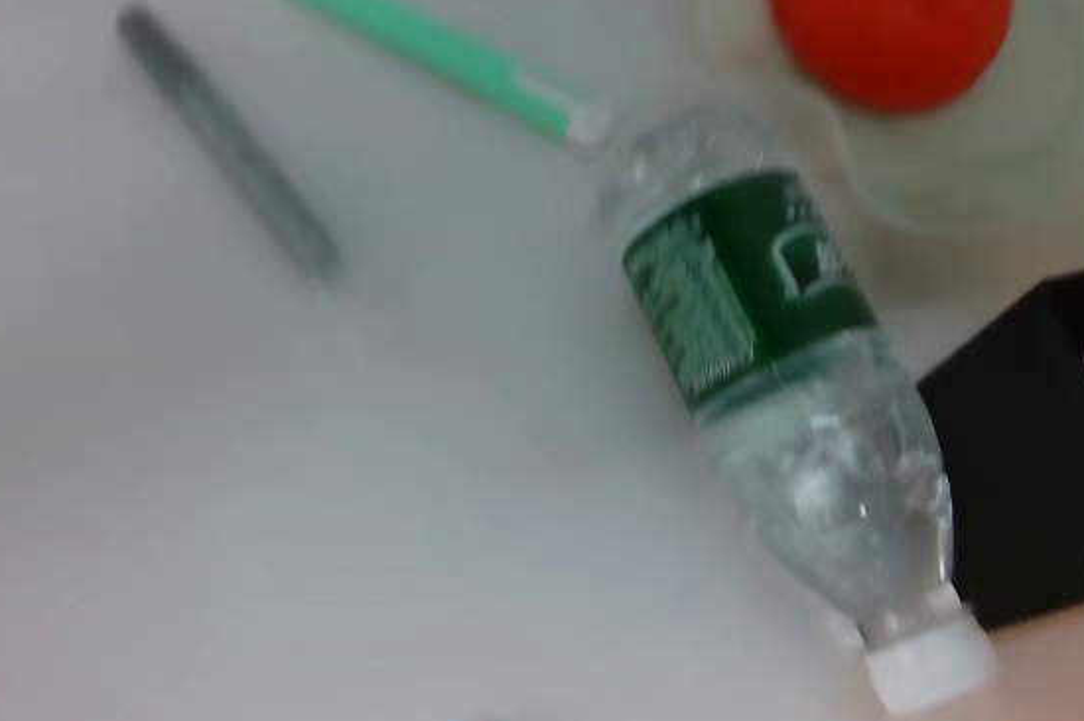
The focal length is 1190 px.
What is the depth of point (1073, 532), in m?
0.288
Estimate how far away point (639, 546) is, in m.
0.351
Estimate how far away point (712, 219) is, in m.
0.330
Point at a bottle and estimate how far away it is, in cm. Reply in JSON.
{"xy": [777, 400], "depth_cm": 31.4}
